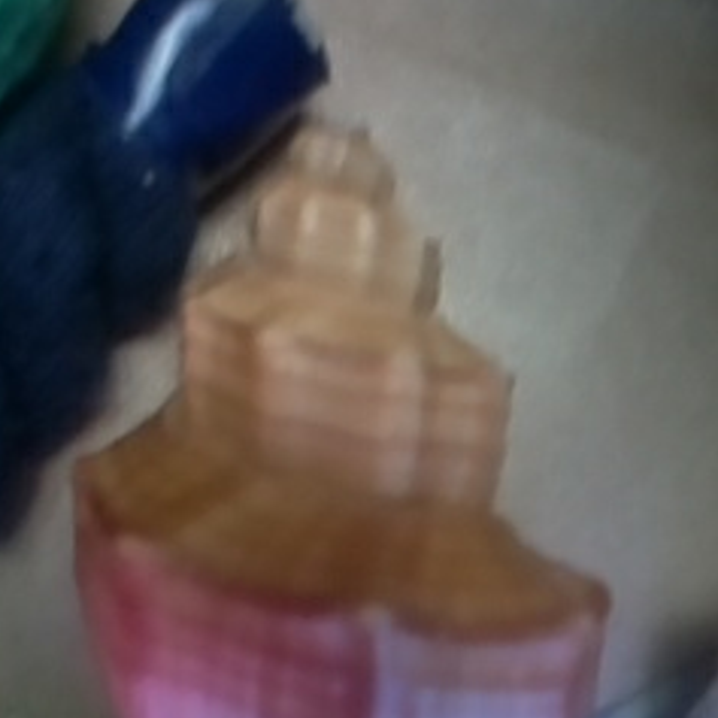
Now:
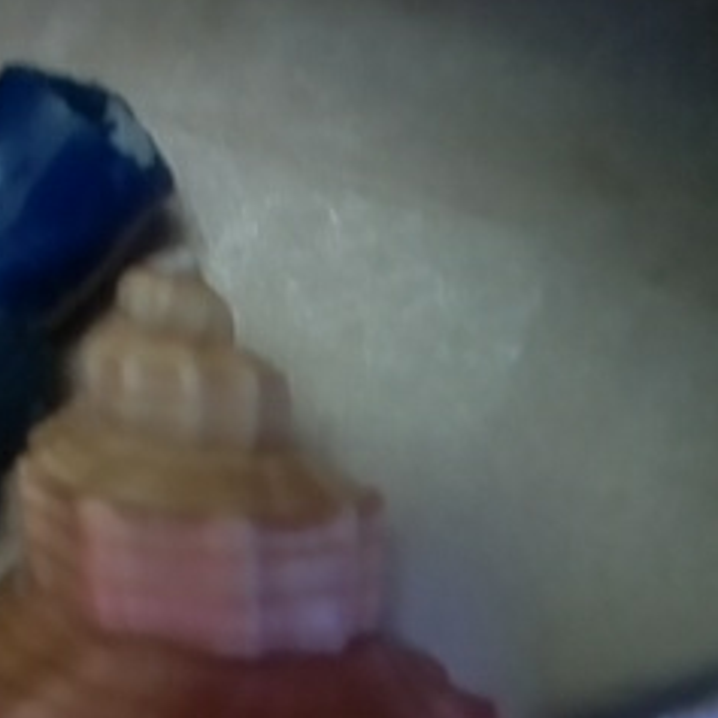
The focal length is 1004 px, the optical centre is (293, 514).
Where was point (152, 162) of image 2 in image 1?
[318, 48]
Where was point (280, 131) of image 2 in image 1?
[418, 41]
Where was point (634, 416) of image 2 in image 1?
out of view
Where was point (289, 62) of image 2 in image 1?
out of view
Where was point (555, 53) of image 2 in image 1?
out of view
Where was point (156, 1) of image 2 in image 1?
out of view
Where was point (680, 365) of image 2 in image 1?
out of view
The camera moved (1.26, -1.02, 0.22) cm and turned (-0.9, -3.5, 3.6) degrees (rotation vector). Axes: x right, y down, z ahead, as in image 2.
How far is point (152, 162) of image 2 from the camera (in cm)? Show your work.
In image 1: (318, 48)
Lens distortion: too large to triangulate
Estimated depth ~ 6.5 cm
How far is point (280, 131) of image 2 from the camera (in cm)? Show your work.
In image 1: (418, 41)
Lens distortion: too large to triangulate
Estimated depth ~ 7.2 cm
